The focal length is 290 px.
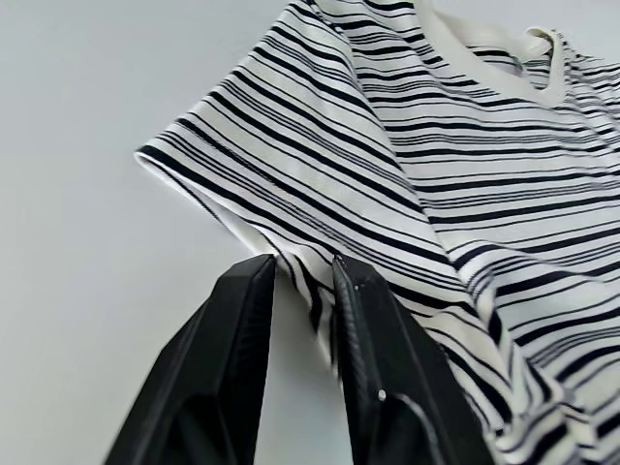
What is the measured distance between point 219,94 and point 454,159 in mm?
112

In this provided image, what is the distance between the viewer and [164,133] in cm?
10.3

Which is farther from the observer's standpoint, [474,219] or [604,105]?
[604,105]

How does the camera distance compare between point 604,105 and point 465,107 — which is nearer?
point 465,107

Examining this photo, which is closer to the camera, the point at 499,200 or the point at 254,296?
the point at 254,296

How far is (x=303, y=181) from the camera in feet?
0.37

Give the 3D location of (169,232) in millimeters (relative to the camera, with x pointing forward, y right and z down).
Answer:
(94, -46, -5)

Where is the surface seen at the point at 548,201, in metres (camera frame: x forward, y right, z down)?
(0.154, 0.124, -0.025)

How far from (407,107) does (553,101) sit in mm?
140

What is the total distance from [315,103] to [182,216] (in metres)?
0.07

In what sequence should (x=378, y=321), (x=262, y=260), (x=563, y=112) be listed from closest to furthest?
(x=378, y=321) < (x=262, y=260) < (x=563, y=112)

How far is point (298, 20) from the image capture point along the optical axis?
143mm

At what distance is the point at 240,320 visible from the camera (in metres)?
0.06

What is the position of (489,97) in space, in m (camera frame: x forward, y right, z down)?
(0.178, 0.107, -0.092)

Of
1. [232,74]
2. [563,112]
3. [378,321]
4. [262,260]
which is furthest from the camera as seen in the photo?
[563,112]

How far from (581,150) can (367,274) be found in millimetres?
213

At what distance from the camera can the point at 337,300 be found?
0.263 feet

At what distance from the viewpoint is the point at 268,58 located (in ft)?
0.43

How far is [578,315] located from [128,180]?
169mm

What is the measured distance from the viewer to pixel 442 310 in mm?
99

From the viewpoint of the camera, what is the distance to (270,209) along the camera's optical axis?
104 millimetres

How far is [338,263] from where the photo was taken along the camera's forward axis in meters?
0.09
